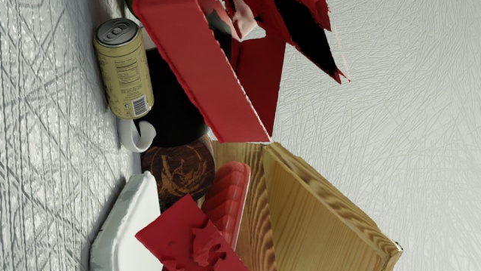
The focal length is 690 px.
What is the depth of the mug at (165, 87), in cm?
65.0
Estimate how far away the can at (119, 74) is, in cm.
55.5
